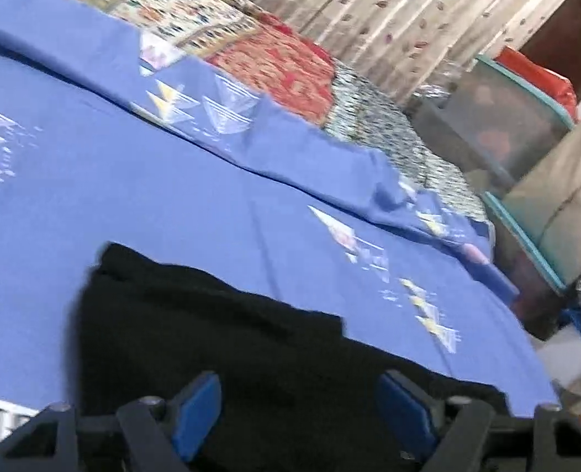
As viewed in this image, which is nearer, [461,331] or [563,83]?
[461,331]

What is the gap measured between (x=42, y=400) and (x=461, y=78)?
1.54 metres

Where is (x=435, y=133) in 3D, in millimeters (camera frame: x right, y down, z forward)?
(477, -351, 1284)

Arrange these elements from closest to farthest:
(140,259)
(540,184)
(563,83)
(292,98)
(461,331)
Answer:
(140,259), (461,331), (292,98), (540,184), (563,83)

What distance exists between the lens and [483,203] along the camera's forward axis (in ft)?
3.36

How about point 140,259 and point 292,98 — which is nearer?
point 140,259

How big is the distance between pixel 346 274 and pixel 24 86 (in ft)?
1.46

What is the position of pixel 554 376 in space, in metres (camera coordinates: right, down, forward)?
(0.570, 0.289, 0.718)

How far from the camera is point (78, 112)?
1.316 ft

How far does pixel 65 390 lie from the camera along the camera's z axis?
0.630 ft

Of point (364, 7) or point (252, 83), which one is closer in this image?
point (252, 83)

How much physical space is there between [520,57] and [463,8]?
0.27 meters

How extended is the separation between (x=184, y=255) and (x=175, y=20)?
1.420 feet

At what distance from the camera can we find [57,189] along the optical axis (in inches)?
11.82

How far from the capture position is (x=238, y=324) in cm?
25.3

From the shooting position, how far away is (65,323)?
22.4 centimetres

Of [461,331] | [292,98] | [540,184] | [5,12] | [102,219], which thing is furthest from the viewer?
[540,184]

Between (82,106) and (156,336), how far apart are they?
1.081ft

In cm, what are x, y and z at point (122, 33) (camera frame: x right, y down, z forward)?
(-24.3, -29.9, 51.2)

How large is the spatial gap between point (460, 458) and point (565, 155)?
1044 millimetres

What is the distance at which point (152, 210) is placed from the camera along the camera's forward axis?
36.5 cm

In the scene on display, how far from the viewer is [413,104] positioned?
1421 millimetres

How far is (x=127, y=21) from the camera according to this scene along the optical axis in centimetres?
52.5
